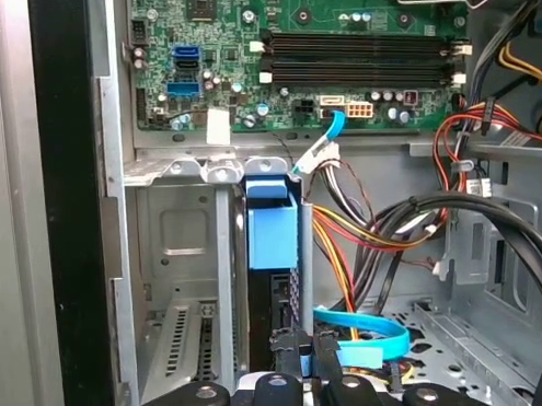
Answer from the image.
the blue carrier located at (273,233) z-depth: 18.5 cm
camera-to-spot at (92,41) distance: 15.2 cm
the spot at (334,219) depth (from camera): 28.3 cm
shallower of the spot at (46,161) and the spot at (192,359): the spot at (46,161)
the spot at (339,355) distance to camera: 17.2 cm
